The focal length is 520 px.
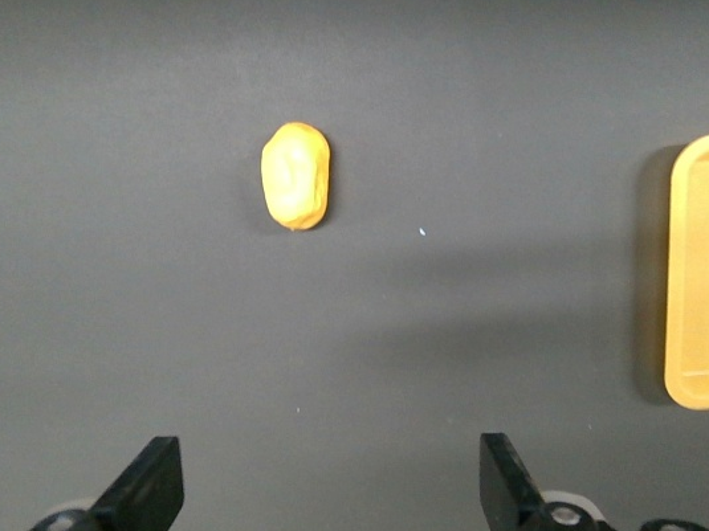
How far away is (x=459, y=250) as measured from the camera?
0.495 metres

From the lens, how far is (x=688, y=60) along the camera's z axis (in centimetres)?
45.2

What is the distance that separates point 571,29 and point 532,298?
24.7cm

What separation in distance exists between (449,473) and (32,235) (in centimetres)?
49.0

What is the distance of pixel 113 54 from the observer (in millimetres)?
469

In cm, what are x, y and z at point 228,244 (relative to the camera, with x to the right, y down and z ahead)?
(-12.2, -2.0, 50.1)

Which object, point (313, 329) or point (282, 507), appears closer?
point (313, 329)

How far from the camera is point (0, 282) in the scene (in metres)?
0.516

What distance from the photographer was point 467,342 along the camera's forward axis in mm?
513

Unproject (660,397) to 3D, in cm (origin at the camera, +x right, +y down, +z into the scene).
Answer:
(31.6, 13.7, 51.8)

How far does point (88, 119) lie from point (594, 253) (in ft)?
1.623

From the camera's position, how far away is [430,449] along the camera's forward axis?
1.767 ft

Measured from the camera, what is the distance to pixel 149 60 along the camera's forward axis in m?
0.469

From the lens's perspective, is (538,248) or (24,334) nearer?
(538,248)

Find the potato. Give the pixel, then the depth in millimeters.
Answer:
(294,175), 440 millimeters

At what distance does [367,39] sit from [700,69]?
299 mm

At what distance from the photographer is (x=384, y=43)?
45.9 cm
